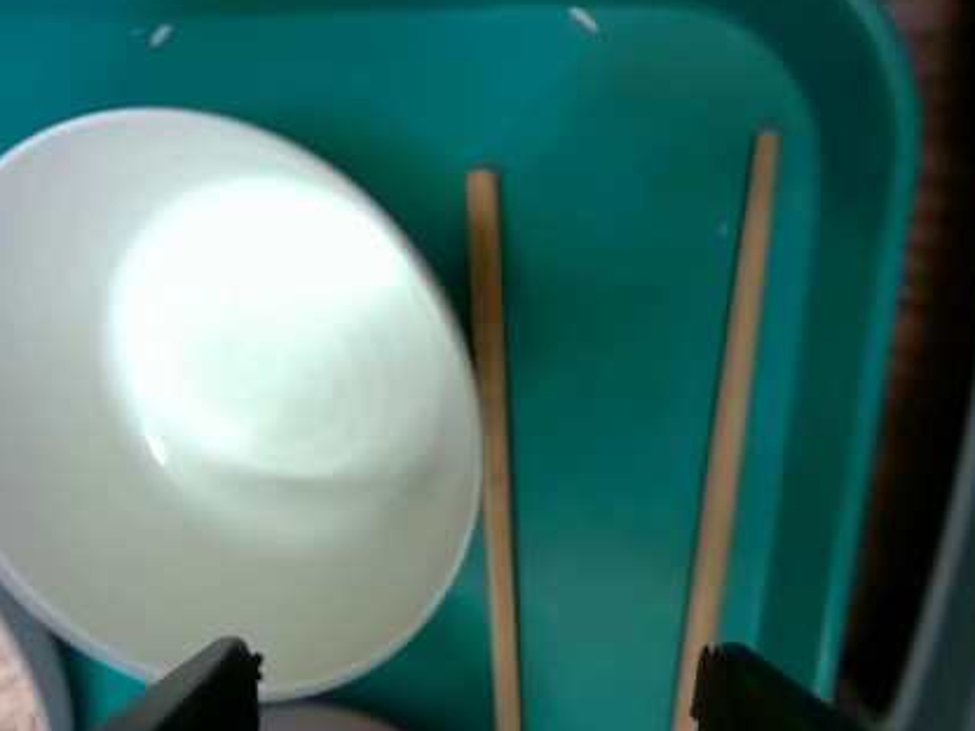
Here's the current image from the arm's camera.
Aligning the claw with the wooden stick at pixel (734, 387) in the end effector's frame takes 5.8 cm to the right and 0.3 cm up.
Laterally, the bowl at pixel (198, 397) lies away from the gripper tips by 7.2 cm to the left.
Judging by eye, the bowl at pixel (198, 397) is 19.5 cm from the camera.
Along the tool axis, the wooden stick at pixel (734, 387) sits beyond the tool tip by 8.7 cm.
